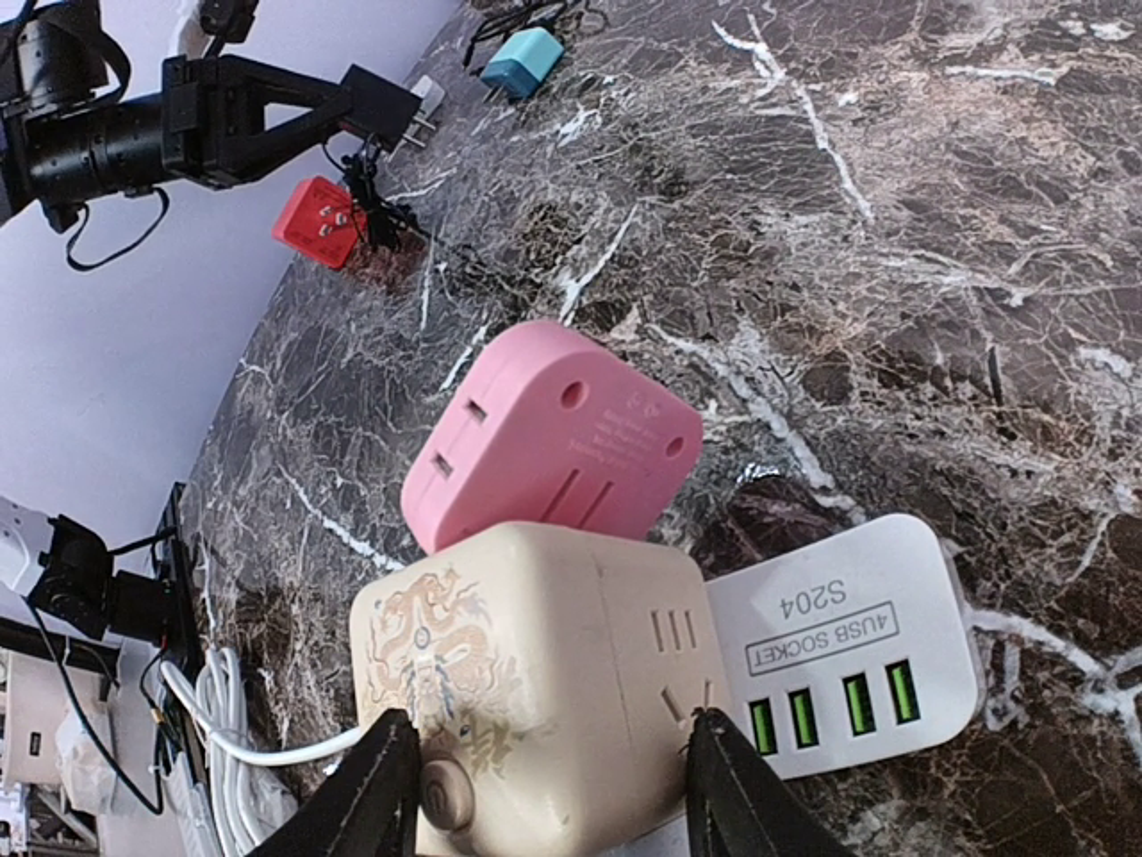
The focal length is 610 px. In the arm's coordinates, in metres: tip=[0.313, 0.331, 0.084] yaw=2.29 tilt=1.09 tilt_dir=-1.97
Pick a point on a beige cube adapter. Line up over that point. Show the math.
Beige cube adapter: pixel (548, 656)
Where the gripper would land: (556, 741)
Error right in the picture ≈ 0.009 m
Error up in the picture ≈ 0.013 m
Picture right, in the arm's axes = (cos(yaw), sin(yaw)) = (cos(2.29), sin(2.29)) = (-0.659, 0.752)
Picture up, in the arm's axes = (-sin(yaw), cos(yaw)) = (-0.752, -0.659)
Move = error right × picture right + error up × picture up = 0.009 × (-0.659, 0.752) + 0.013 × (-0.752, -0.659) = (-0.016, -0.002) m
New position = tip + move = (0.313, 0.331) + (-0.016, -0.002) = (0.297, 0.329) m
Length of the move = √((-0.016)² + (-0.002)²) = 0.016 m
Lined up already (within 0.02 m)? 0.016 < 0.02, so yes
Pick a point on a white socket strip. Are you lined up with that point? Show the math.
White socket strip: pixel (850, 652)
Where the gripper would land: (556, 741)
Error right in the picture ≈ 0.039 m
Error up in the picture ≈ 0.012 m
Picture right, in the arm's axes = (cos(yaw), sin(yaw)) = (cos(2.29), sin(2.29)) = (-0.659, 0.752)
Picture up, in the arm's axes = (-sin(yaw), cos(yaw)) = (-0.752, -0.659)
Move = error right × picture right + error up × picture up = 0.039 × (-0.659, 0.752) + 0.012 × (-0.752, -0.659) = (-0.035, 0.021) m
New position = tip + move = (0.313, 0.331) + (-0.035, 0.021) = (0.278, 0.352) m
Length of the move = √((-0.035)² + 0.021²) = 0.041 m
Lined up (within 0.02 m)? 0.041 ≥ 0.02, so no
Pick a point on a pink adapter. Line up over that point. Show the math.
Pink adapter: pixel (554, 432)
Where the gripper would land: (556, 741)
Error right in the picture ≈ 0.000 m
Error up in the picture ≈ 0.057 m
Picture right, in the arm's axes = (cos(yaw), sin(yaw)) = (cos(2.29), sin(2.29)) = (-0.659, 0.752)
Picture up, in the arm's axes = (-sin(yaw), cos(yaw)) = (-0.752, -0.659)
Move = error right × picture right + error up × picture up = 0.000 × (-0.659, 0.752) + 0.057 × (-0.752, -0.659) = (-0.043, -0.038) m
New position = tip + move = (0.313, 0.331) + (-0.043, -0.038) = (0.270, 0.293) m
Length of the move = √((-0.043)² + (-0.038)²) = 0.057 m
Lined up already (within 0.02 m)? 0.057 ≥ 0.02, so no
